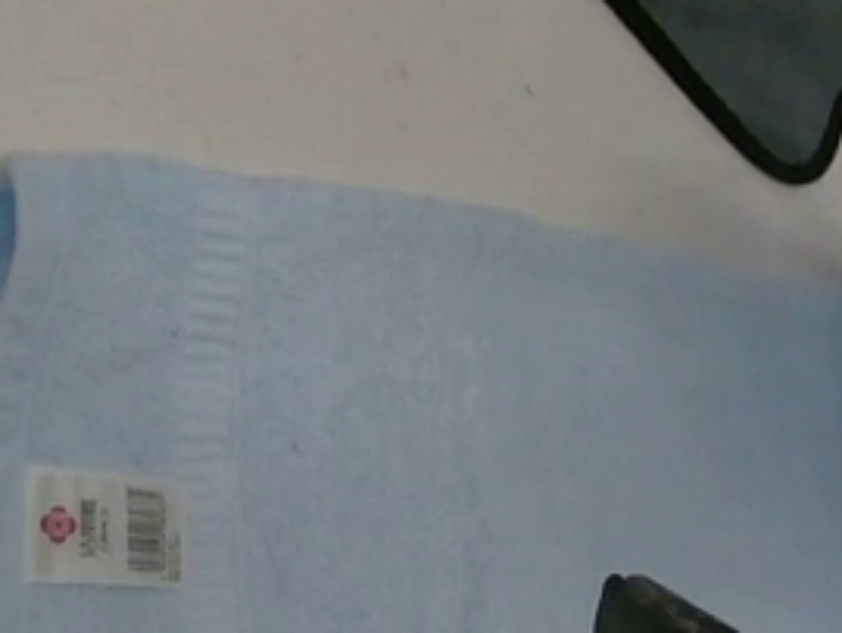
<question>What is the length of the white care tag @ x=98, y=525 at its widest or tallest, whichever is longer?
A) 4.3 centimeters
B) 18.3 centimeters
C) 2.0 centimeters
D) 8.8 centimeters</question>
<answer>A</answer>
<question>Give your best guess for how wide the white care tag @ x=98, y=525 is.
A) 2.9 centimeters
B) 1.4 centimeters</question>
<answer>A</answer>
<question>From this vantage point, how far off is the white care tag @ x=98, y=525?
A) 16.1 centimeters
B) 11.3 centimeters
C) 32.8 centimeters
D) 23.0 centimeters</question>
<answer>C</answer>
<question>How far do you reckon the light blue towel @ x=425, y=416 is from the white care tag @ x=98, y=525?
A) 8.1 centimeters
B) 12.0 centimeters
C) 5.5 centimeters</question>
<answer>B</answer>
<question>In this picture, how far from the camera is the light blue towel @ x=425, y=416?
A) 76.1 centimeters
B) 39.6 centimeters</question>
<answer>B</answer>
